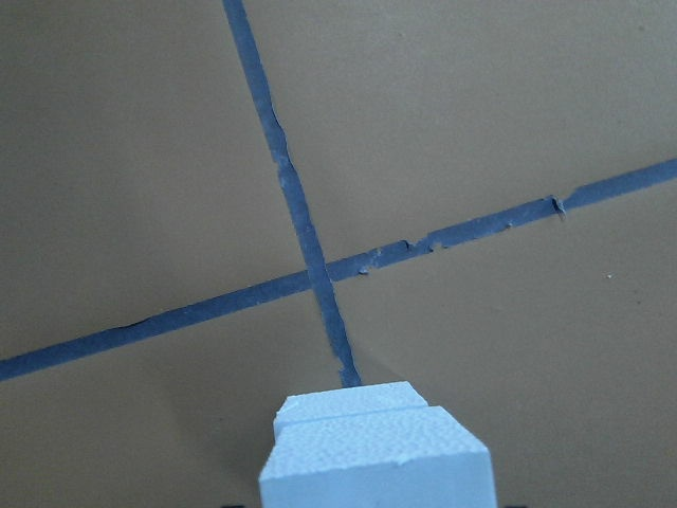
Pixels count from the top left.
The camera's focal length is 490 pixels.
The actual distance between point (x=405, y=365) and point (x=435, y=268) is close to 5.0 cm.
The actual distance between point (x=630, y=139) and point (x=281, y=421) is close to 21.7 cm.
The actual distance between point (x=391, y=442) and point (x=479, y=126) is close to 16.9 cm.
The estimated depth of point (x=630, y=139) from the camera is 24.7 cm.
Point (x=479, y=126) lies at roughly 24.8 cm from the camera.
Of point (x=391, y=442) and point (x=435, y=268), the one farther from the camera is point (x=435, y=268).
